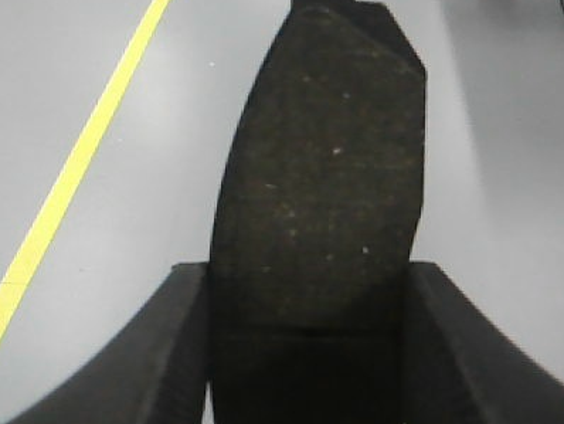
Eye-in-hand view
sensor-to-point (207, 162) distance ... 1.74 m
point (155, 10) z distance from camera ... 2.34 m
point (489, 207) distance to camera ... 1.65 m
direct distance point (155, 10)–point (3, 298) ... 1.25 m
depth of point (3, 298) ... 1.43 m
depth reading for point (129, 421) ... 0.08 m
